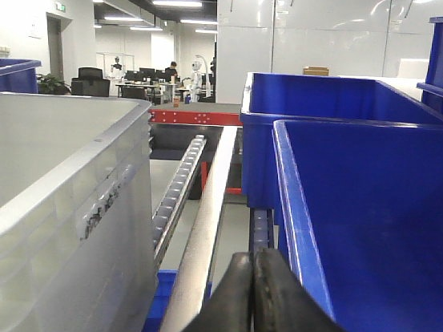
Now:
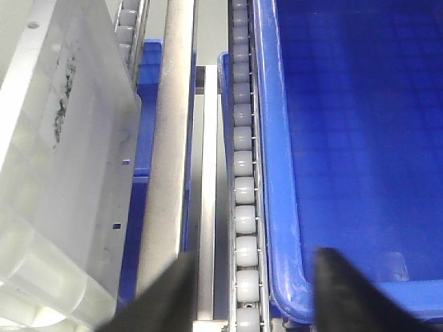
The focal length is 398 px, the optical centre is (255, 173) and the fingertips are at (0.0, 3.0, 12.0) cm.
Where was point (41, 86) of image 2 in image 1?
[88, 181]
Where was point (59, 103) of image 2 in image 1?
[97, 209]
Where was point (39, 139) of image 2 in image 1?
[72, 221]
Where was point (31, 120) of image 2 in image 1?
[73, 197]
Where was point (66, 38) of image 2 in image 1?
[118, 167]
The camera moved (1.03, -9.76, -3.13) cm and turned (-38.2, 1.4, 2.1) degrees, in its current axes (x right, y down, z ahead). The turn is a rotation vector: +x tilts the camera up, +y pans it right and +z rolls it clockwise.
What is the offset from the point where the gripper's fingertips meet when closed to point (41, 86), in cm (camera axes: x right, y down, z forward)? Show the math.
Match in image 1: (88, 181)
Lens distortion: small
Corrected for the turn = (88, 181) rotated by (38.2, -1.4, -2.1) degrees = (28, -120)
Parallax in y = -120 - 86 = -206 px
Pixels from centre = -120 - 173 = -293 px
Depth = (focal length × move down - pixels from centre × move ahead) / parallax = (398 × (-9.76) - (-293) × (-3.13)) / (-206) = (-3884.48 - 917.09) / (-206) = -4801.57 / (-206) = 23.3 cm
Right of the camera ≈ -12.4 cm
Down from the camera ≈ -5.0 cm
From the fingertips = (right, down, depth) - fingertips = (-12.4, -5.0, 23.3) - (0.0, 3.0, 12.0) = (-12.4, -8.0, 11.3) cm
Between the fingers? no
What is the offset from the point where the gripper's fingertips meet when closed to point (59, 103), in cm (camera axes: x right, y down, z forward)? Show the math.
Match in image 1: (97, 209)
Lens distortion: small
Corrected for the turn = (97, 209) rotated by (38.2, -1.4, -2.1) degrees = (51, -79)
Parallax in y = -79 - 103 = -182 px
Pixels from centre = -79 - 173 = -252 px
Depth = (focal length × move down - pixels from centre × move ahead) / parallax = (398 × (-9.76) - (-252) × (-3.13)) / (-182) = (-3884.48 - 788.76) / (-182) = -4673.24 / (-182) = 25.7 cm
Right of the camera ≈ -12.5 cm
Down from the camera ≈ -4.4 cm
From the fingertips = (right, down, depth) - fingertips = (-12.5, -4.4, 25.7) - (0.0, 3.0, 12.0) = (-12.5, -7.4, 13.7) cm
Between the fingers? no
